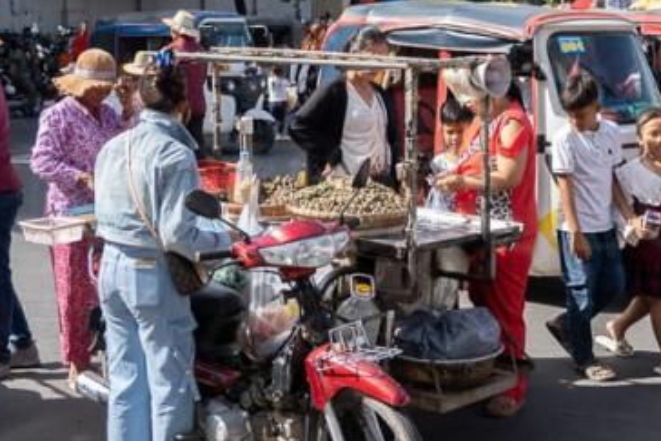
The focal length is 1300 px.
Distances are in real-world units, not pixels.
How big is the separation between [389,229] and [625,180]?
157cm

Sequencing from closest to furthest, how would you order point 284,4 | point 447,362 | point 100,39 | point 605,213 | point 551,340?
point 447,362 → point 605,213 → point 551,340 → point 100,39 → point 284,4

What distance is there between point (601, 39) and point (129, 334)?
456 centimetres

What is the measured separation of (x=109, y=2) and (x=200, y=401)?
90.4ft

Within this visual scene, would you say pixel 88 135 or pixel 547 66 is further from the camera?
pixel 547 66

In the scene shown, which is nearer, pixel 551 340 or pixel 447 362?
pixel 447 362

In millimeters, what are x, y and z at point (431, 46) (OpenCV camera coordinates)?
(695, -1202, 8900)

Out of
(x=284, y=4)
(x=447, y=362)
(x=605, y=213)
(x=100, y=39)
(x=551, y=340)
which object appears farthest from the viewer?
(x=284, y=4)

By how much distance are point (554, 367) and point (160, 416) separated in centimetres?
264

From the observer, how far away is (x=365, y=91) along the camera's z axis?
750cm

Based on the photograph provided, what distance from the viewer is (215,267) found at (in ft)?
17.4

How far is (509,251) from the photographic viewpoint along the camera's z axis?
6.02 m

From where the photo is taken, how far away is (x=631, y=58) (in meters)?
8.66

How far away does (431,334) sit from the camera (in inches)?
210

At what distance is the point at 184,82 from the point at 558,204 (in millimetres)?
2390

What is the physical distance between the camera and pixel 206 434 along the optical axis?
17.3 ft

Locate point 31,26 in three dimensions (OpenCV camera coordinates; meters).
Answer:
(-5.91, -3.88, 26.53)

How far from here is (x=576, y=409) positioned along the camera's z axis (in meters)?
6.33

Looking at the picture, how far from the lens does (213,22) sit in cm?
1927

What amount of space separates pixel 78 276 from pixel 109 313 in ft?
4.64

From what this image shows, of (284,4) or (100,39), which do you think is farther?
(284,4)

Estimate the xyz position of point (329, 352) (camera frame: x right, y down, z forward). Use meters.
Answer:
(0.00, 0.50, 4.95)

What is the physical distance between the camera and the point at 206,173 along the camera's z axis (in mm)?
6746
